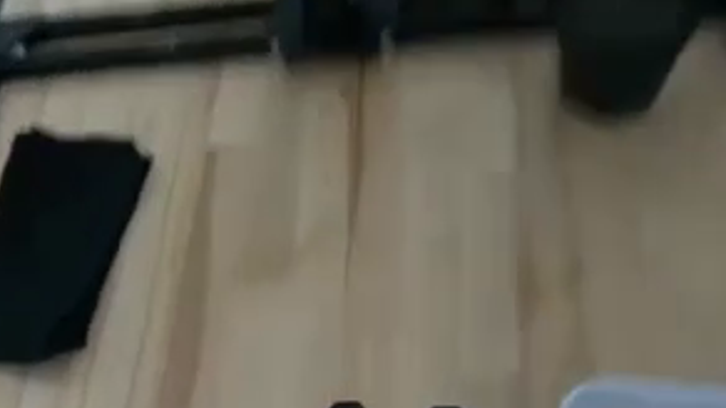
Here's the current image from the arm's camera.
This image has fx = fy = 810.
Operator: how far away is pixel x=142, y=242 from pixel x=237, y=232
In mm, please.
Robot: 86 millimeters.
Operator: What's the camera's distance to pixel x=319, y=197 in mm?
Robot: 706 millimeters.
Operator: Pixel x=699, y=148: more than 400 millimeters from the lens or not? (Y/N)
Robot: Y.
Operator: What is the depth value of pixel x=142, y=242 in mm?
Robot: 702 millimeters.
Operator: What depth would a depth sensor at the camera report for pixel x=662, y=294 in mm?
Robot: 604 millimeters.
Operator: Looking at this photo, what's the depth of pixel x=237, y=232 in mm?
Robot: 694 millimeters.
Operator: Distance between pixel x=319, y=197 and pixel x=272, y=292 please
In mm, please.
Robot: 101 millimeters.
